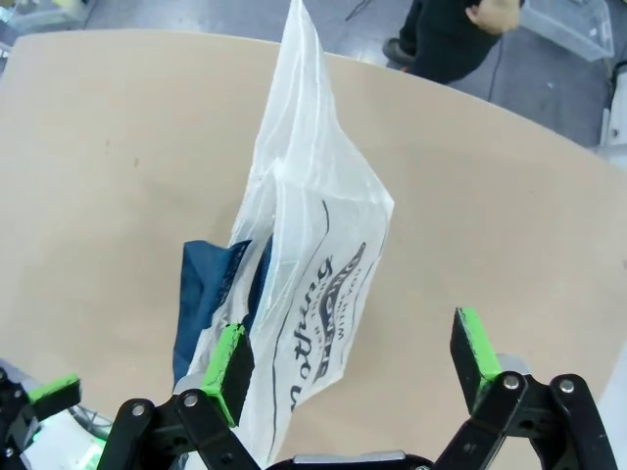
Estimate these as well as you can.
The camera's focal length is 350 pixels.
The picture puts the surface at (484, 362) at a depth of 9.7 cm.
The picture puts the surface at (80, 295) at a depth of 44.0 cm.
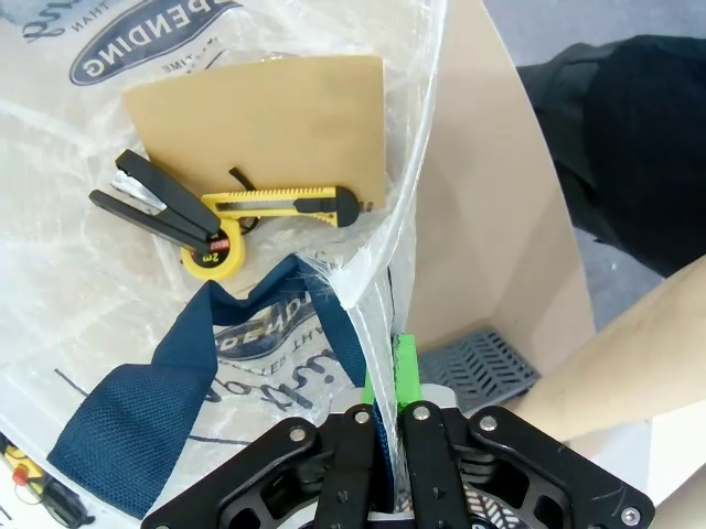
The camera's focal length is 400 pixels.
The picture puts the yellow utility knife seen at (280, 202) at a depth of 33.5 cm.
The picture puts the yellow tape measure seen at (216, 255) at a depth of 34.6 cm.
